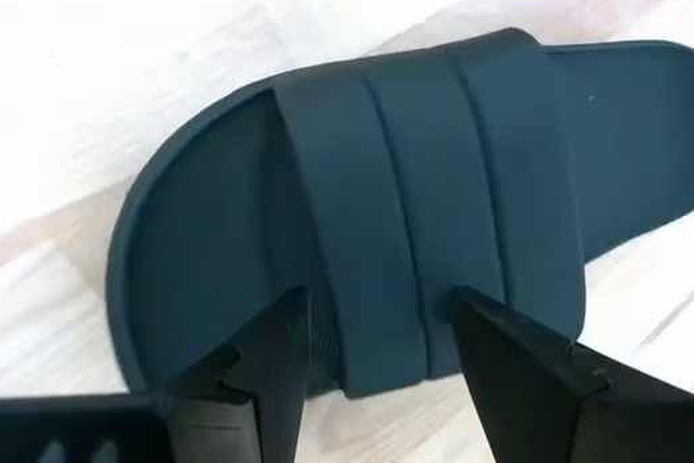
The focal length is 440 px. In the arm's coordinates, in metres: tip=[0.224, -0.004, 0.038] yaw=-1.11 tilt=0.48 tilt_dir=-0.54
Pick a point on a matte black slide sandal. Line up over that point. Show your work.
Matte black slide sandal: at (420, 235)
Where the gripper would land: (379, 299)
Gap right in the image ≈ 0.010 m
Gap up in the image ≈ 0.016 m
Image right, in the arm's axes = (cos(yaw), sin(yaw)) = (cos(-1.11), sin(-1.11)) = (0.445, -0.896)
Image up, in the arm's axes = (-sin(yaw), cos(yaw)) = (0.896, 0.445)
Move = gap right × image right + gap up × image up = 0.010 × (0.445, -0.896) + 0.016 × (0.896, 0.445) = (0.019, -0.002) m
Goal = tip + move = (0.224, -0.004) + (0.019, -0.002) = (0.243, -0.006) m
Distance to move = √(0.019² + (-0.002)²) = 0.019 m
Lined up already (within 0.02 m)? 0.019 < 0.02, so yes
